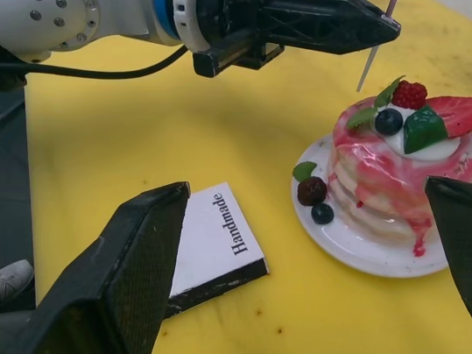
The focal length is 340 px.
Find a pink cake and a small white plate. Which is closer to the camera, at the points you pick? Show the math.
Pink cake: pixel (379, 171), depth ≈ 17.3 cm
Small white plate: pixel (376, 258), depth ≈ 19.9 cm
Depths: 17.3 < 19.9
Answer: pink cake
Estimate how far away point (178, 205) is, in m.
0.093
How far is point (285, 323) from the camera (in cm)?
19.3
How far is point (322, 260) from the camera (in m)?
0.217
